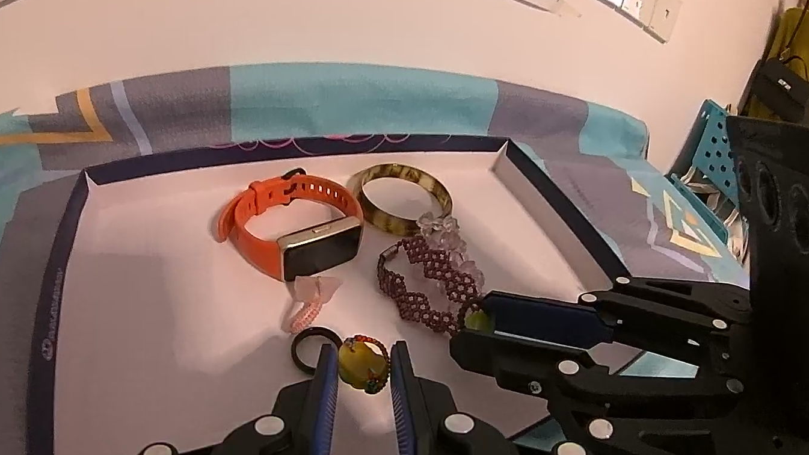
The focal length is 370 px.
Q1. How about the orange watch seen at [319, 248], does it exceed 3 centimeters across? True or false?
A1. True

